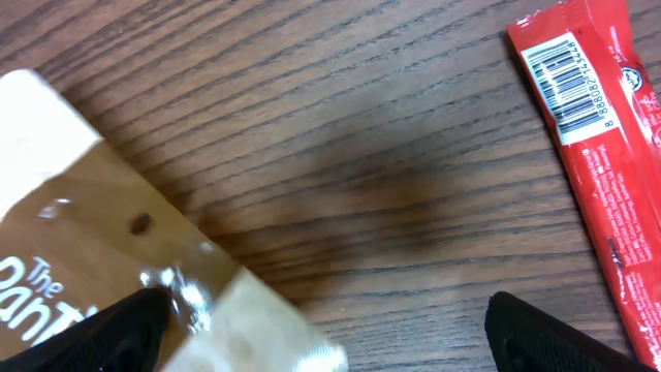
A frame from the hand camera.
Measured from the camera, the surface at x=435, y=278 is 4.9 inches away.
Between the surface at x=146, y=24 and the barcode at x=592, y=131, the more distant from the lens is the surface at x=146, y=24.
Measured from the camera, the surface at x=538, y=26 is 4.2 inches away.
